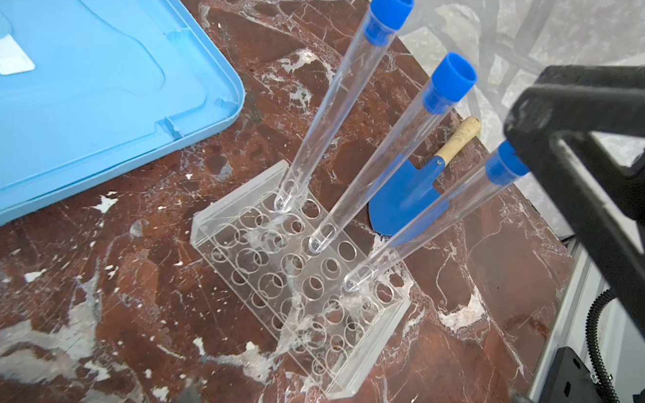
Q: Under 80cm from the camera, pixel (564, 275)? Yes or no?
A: yes
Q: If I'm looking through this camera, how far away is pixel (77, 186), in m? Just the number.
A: 0.200
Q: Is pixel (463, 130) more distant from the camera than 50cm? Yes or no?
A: no
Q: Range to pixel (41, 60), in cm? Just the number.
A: 23.7
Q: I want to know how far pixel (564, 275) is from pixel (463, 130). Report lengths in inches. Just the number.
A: 8.4
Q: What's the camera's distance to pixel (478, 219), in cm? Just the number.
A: 35.6
